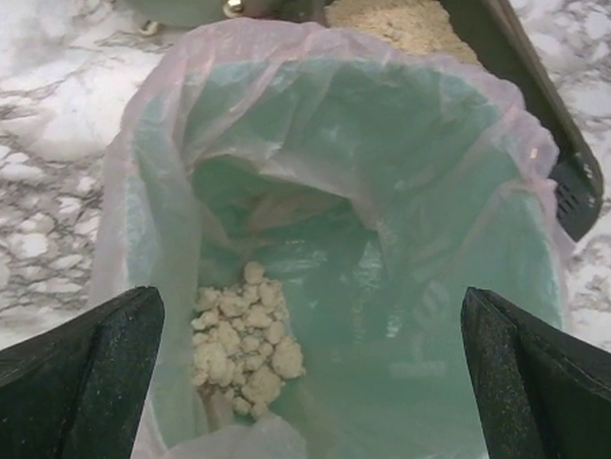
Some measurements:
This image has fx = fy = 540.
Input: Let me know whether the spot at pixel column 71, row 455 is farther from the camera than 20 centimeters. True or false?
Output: false
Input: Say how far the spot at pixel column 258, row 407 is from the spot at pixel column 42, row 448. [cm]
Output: about 37.9 centimeters
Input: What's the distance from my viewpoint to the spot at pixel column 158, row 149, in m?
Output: about 0.247 meters
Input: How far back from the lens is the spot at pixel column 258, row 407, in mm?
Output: about 451 millimeters
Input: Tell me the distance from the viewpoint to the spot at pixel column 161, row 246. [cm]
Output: about 24.7 centimeters
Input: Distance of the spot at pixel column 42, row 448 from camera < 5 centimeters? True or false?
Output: false
